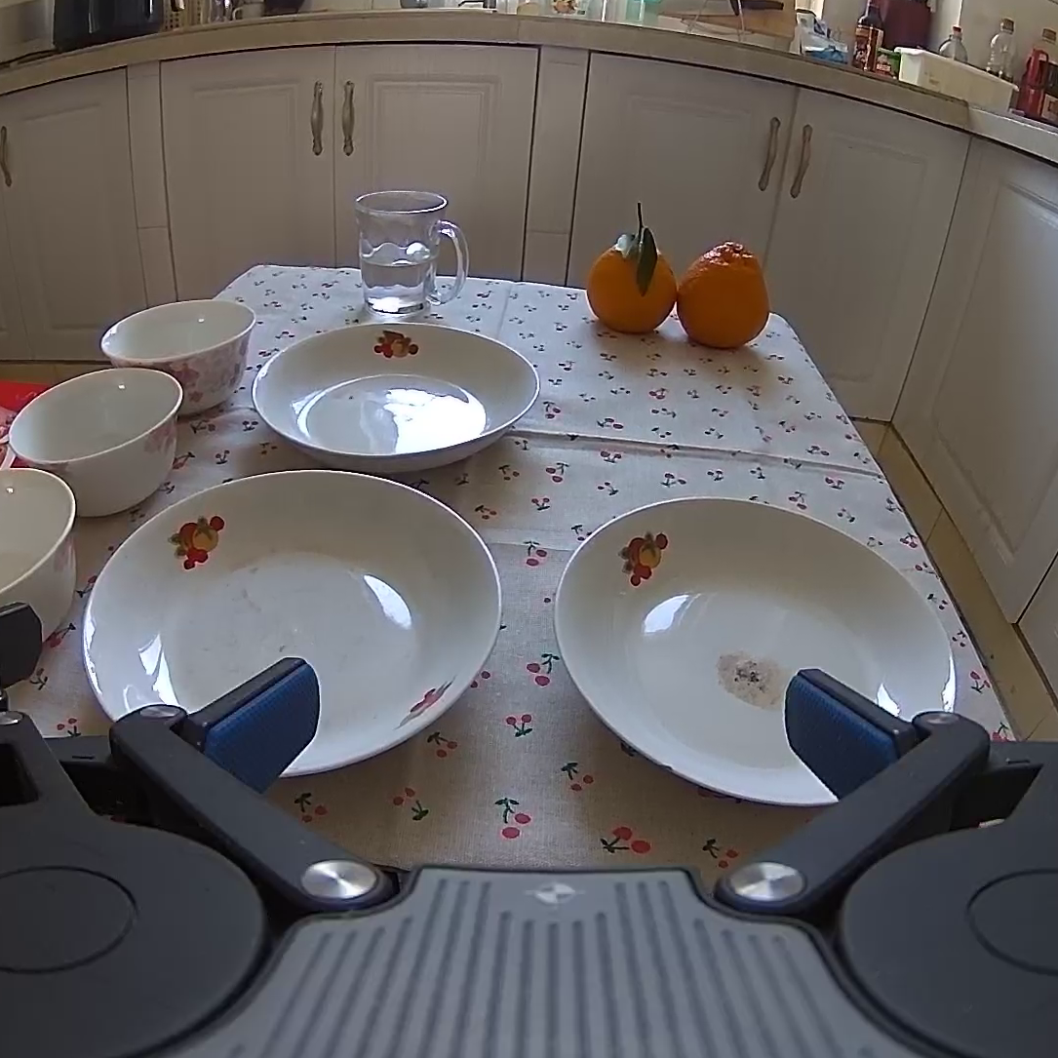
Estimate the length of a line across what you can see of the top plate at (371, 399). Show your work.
Actual size ≈ 17.8 cm
Edges: (254, 398), (535, 398)
Size in pixels = 535 − 254 = 281 px
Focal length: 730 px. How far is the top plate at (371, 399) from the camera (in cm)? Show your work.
Depth = focal length × actual size / size in pixels = 730 × 17.8 / 281 = 46.2 cm
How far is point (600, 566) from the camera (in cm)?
33.6
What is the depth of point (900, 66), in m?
1.180
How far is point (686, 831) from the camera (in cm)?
25.0
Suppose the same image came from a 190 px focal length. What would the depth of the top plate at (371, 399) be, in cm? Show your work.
Depth = focal length × actual size / size in pixels = 190 × 17.8 / 281 = 12.0 cm
